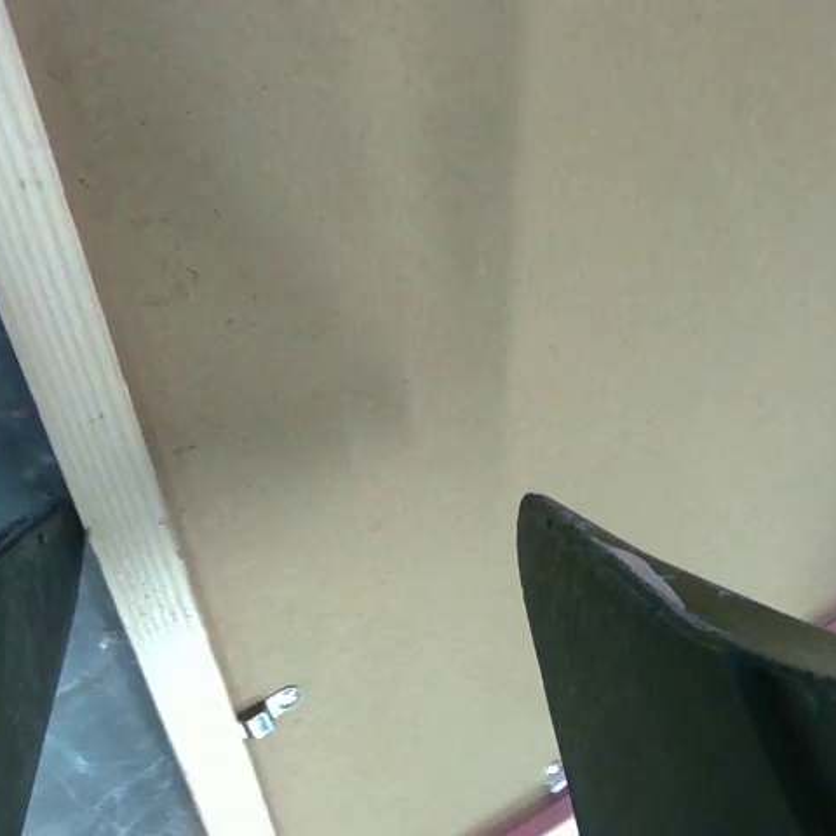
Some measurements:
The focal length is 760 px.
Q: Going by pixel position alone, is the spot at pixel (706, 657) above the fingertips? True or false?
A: False
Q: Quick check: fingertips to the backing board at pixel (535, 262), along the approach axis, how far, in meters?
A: 0.058m
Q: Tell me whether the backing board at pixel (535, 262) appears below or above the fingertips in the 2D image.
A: Above
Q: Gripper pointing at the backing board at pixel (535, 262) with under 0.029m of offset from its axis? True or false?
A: False
